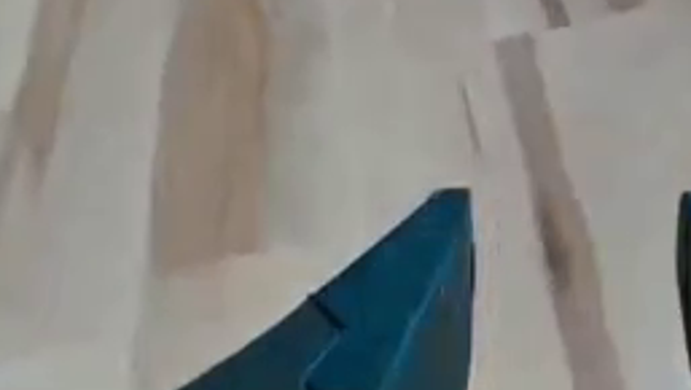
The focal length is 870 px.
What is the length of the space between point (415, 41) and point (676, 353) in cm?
10.8

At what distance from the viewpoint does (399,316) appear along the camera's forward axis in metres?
0.072

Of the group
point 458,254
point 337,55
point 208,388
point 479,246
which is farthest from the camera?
point 337,55

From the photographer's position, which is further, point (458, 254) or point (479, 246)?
point (479, 246)

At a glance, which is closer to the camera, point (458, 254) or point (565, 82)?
point (458, 254)

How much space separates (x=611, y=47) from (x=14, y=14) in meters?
0.185

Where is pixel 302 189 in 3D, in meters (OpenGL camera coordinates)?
(-0.009, 0.002, -0.213)

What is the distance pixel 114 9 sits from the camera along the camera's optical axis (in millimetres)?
275

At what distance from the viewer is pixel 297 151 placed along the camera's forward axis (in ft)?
0.724

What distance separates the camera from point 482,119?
210mm

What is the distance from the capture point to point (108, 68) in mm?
259

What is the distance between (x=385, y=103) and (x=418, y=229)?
0.439 feet

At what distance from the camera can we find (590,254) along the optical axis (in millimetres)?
181

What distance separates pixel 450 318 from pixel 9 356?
6.09 inches

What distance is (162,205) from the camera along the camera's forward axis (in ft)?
0.729

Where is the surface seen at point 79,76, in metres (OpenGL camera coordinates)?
(-0.073, 0.034, -0.260)

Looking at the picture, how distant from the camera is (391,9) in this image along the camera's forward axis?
0.242 m

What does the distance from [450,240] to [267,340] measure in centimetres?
2.4

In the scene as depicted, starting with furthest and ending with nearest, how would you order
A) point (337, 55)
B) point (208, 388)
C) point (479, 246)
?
point (337, 55) → point (479, 246) → point (208, 388)

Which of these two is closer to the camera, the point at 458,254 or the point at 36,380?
the point at 458,254

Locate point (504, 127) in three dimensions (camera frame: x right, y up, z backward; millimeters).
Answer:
(38, 16, -206)

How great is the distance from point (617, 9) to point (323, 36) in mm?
81

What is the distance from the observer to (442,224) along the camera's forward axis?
90 mm
